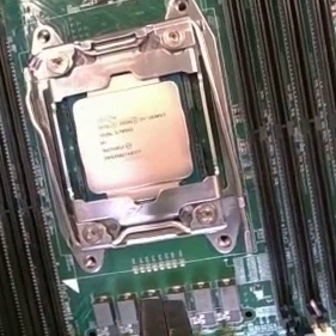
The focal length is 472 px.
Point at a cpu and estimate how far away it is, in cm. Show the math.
Pixel: (129, 135)
Opposite edges: (80, 152), (185, 124)
Span in pixels = sqrt((185 - 80)^2 + (152 - 124)^2) = 109 px
Real span ≈ 4.2 cm
Depth = focal length * real span / span in pixels = 472 * 4.2 / 109 = 18.2 cm
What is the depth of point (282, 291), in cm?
18.5
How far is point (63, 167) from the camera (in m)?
0.19
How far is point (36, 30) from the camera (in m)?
0.19
